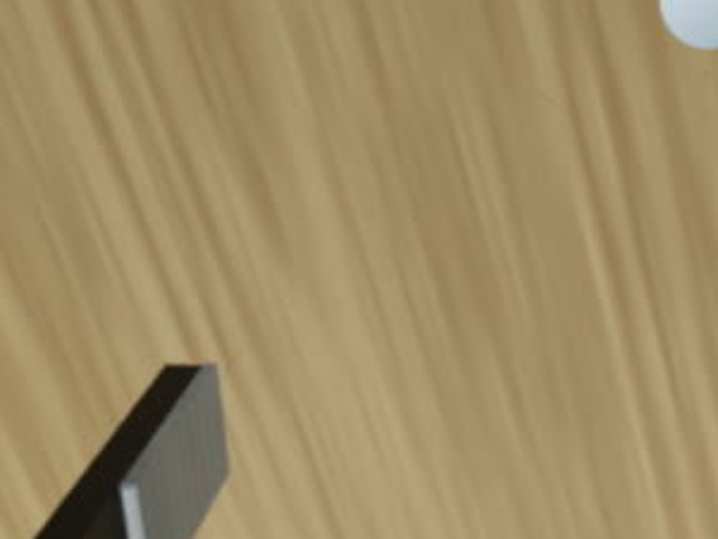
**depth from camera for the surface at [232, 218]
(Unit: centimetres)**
25.2 centimetres

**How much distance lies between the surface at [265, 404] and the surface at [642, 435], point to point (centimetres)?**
8.4 centimetres

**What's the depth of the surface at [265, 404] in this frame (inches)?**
10.5 inches

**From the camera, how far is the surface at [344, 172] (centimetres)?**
24.3 centimetres

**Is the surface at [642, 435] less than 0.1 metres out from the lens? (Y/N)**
N

